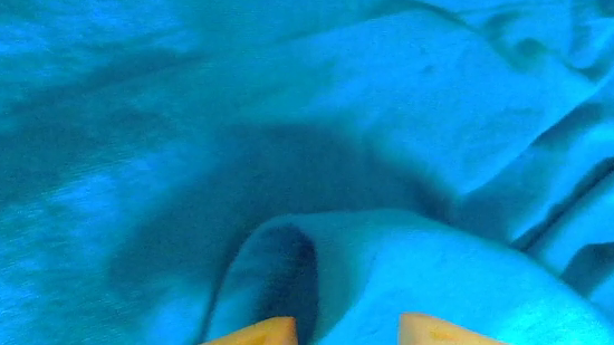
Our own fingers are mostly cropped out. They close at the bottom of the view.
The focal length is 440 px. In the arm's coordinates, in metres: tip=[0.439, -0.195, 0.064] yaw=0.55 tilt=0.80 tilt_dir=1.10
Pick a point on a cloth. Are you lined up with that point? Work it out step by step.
Cloth: pixel (339, 121)
Spot straight below the gripper: (260, 295)
Offset right in the picture ≈ 0.033 m
Offset up in the picture ≈ 0.049 m
Picture right, in the arm's axes = (cos(yaw), sin(yaw)) = (cos(0.55), sin(0.55)) = (0.853, 0.523)
Picture up, in the arm's axes = (-sin(yaw), cos(yaw)) = (-0.523, 0.853)
Move = offset right × picture right + offset up × picture up = 0.033 × (0.853, 0.523) + 0.049 × (-0.523, 0.853) = (0.003, 0.059) m
Goal = tip + move = (0.439, -0.195) + (0.003, 0.059) = (0.442, -0.136) m
Distance to move = √(0.003² + 0.059²) = 0.059 m
Lined up (within 0.02 m)? 0.059 ≥ 0.02, so no
